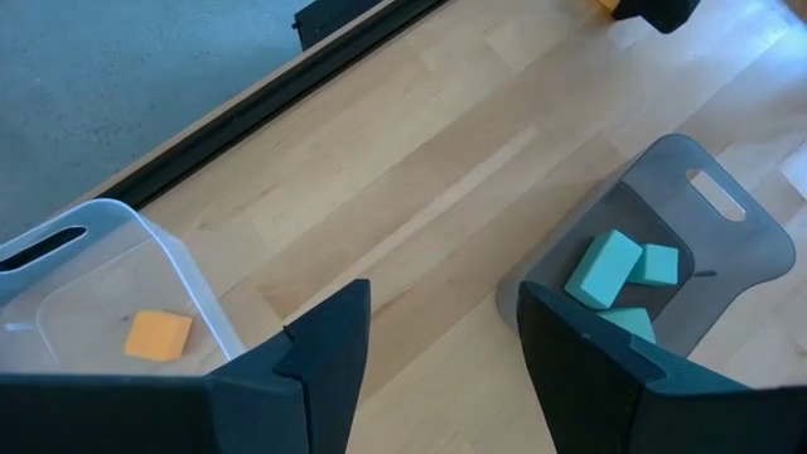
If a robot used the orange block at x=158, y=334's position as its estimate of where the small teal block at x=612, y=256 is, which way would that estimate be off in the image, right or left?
left
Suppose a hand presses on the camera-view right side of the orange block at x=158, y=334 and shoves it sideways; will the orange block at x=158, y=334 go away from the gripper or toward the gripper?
away from the gripper
